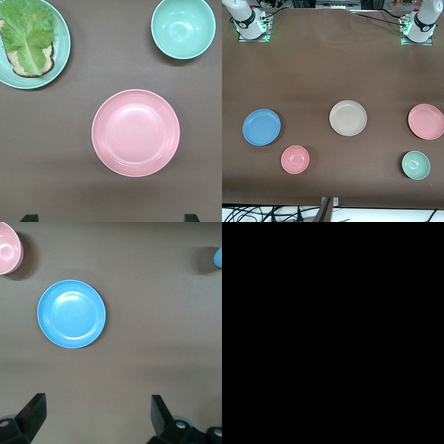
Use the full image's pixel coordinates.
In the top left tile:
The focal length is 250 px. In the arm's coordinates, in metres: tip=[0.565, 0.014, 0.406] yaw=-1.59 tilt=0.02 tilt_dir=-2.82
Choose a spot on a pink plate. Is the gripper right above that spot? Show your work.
Pink plate: pixel (136, 132)
Going straight down, the gripper lands at: (122, 134)
Error right in the image ≈ 0.035 m
Error up in the image ≈ 0.002 m
Image right, in the arm's axes = (cos(yaw), sin(yaw)) = (cos(-1.59), sin(-1.59)) = (-0.019, -1.000)
Image up, in the arm's axes = (-sin(yaw), cos(yaw)) = (1.000, -0.019)
Move = error right · image right + error up · image up = 0.035 · (-0.019, -1.000) + 0.002 · (1.000, -0.019) = (0.001, -0.035) m
New position = tip + move = (0.565, 0.014) + (0.001, -0.035) = (0.566, -0.021) m
Distance to move = √(0.001² + (-0.035)²) = 0.035 m
Lined up (within 0.02 m)? 0.035 ≥ 0.02, so no
